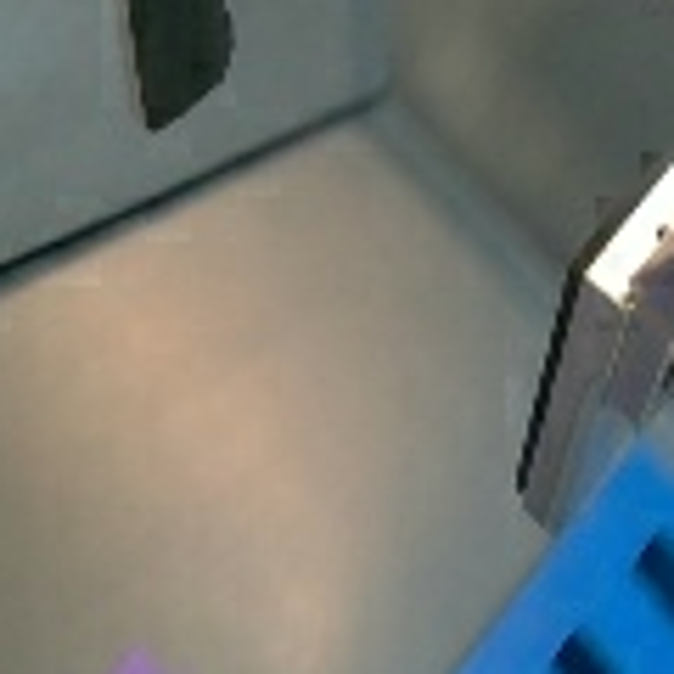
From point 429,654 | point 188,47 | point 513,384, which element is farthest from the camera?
point 513,384

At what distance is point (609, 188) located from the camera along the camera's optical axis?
0.533 m

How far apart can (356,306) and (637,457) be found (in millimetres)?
160

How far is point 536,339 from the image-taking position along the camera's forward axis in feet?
1.718

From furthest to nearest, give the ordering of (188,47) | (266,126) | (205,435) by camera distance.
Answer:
(266,126) → (205,435) → (188,47)

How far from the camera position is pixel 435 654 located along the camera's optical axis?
0.383m

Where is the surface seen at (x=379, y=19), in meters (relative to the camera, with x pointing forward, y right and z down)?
(0.607, 0.028, -0.160)

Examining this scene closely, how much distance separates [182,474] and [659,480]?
0.223 meters

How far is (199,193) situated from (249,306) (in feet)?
0.224

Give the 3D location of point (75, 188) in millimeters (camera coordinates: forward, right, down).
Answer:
(447, -133, -56)

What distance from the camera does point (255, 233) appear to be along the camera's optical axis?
498 millimetres

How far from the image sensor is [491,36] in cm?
56.4

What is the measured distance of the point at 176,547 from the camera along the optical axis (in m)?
0.373

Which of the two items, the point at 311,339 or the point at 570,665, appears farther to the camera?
the point at 311,339

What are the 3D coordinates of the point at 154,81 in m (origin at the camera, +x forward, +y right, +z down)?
(0.159, -0.033, -0.034)

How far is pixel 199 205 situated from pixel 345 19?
157mm

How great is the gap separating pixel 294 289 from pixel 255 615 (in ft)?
0.522

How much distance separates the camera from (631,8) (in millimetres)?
516

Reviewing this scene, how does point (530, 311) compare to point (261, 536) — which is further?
point (530, 311)

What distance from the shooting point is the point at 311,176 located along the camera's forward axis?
540mm

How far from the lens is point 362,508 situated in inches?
16.35

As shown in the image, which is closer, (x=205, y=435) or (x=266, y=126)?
(x=205, y=435)
